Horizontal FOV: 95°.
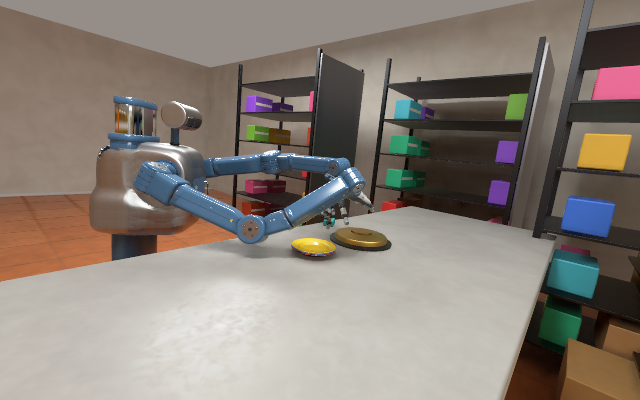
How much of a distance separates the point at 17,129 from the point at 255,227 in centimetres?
691.6

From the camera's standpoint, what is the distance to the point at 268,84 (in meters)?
4.065

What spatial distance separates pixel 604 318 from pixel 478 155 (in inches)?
89.66

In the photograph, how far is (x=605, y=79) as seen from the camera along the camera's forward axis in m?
1.745

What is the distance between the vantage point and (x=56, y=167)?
587.4 cm

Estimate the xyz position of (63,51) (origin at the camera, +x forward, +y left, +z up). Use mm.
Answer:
(5649, 4900, 2837)

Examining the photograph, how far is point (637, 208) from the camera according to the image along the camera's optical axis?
9.452 feet

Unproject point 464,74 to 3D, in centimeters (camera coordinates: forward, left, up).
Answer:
(381.3, -186.3, 161.8)

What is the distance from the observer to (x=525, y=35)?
3372 millimetres

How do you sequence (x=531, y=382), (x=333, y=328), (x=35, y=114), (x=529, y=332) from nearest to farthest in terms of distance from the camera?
(x=333, y=328)
(x=531, y=382)
(x=529, y=332)
(x=35, y=114)

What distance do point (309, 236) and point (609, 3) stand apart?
12.719ft

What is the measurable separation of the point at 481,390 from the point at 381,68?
185.40 inches

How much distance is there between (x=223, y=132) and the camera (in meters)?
7.594

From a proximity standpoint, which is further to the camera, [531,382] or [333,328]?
[531,382]

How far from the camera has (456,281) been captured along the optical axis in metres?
1.097

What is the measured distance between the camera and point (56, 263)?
2887mm

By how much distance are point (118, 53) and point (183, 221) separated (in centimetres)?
692.5

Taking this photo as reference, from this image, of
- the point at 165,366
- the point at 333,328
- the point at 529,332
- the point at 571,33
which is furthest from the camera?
the point at 571,33

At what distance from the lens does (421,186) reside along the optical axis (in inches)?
157.30

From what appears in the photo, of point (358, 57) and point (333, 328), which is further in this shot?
point (358, 57)

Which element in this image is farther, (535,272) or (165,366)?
(535,272)

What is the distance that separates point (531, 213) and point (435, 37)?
8.509 ft

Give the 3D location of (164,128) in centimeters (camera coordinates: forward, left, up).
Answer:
(723.7, 380.6, 175.0)
